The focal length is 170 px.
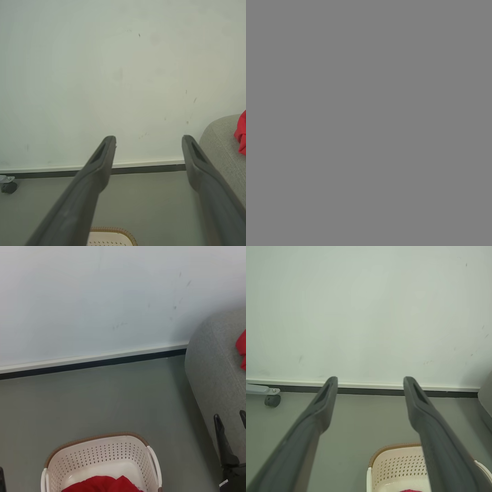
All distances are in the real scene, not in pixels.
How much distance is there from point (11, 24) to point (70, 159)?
56.9 centimetres

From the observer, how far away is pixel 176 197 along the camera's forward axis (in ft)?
2.066

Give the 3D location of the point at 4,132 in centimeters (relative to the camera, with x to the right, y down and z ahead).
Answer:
(-54.8, 4.9, 86.0)

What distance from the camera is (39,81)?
0.717m

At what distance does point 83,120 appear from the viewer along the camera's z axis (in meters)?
0.747

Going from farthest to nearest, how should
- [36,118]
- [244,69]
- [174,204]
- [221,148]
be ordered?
[36,118] → [174,204] → [244,69] → [221,148]

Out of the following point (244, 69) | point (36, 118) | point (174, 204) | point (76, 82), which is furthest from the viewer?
point (36, 118)

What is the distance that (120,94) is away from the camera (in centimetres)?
66.5

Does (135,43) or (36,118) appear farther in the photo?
(36,118)

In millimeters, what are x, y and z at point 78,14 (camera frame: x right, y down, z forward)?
(-142, -350, 586)

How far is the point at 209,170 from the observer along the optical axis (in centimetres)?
7.4

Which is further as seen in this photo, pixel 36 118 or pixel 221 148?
pixel 36 118

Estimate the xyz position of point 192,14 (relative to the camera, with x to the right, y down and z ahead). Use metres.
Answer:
(0.216, -0.341, 0.504)

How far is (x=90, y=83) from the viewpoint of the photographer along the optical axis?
0.674m

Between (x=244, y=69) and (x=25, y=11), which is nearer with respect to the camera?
(x=244, y=69)

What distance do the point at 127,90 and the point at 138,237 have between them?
0.535 meters

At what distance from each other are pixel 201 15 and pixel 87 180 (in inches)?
24.16

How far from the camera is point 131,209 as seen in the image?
2.104 ft

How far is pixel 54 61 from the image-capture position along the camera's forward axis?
67.1cm

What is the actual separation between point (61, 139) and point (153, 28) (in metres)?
0.602

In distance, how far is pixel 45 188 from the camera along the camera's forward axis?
0.856 m

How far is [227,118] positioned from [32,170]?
93.5cm

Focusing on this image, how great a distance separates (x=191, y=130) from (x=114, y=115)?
32.9 centimetres
